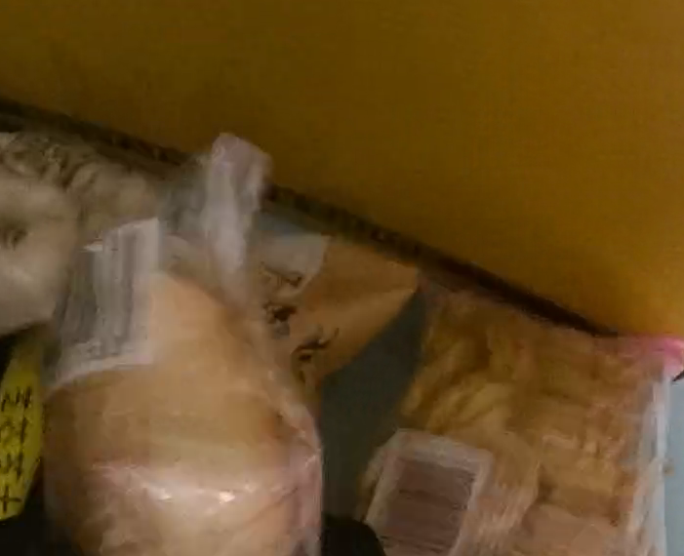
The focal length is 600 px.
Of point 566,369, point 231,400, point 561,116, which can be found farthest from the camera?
point 566,369

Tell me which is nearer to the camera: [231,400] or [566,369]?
[231,400]

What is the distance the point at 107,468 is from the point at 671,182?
0.12 m

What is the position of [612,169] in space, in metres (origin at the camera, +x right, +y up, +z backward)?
(0.058, 0.023, -0.118)

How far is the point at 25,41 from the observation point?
146mm

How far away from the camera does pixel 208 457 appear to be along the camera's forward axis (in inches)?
3.22

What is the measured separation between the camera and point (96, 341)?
0.289 ft

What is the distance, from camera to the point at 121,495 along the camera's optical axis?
3.03 inches

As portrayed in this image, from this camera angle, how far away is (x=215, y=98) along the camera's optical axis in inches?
5.75

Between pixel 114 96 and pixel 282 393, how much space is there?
0.11m

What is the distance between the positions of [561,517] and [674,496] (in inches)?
3.30

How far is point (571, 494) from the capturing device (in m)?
0.11

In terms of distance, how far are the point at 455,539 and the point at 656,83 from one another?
0.300ft

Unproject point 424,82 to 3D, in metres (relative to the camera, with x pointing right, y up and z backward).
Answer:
(0.019, 0.040, -0.119)

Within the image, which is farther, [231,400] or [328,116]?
[328,116]

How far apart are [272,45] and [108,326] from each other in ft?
0.24

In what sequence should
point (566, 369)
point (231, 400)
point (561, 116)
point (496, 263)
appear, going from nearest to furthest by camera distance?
1. point (231, 400)
2. point (561, 116)
3. point (566, 369)
4. point (496, 263)

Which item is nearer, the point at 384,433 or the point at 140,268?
the point at 140,268

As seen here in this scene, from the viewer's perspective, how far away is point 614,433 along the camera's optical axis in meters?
0.12

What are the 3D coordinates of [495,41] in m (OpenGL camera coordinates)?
(0.030, 0.043, -0.104)

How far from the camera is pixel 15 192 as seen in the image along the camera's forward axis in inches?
5.01

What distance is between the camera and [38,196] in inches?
5.10

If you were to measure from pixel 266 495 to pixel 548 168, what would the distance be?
89 mm
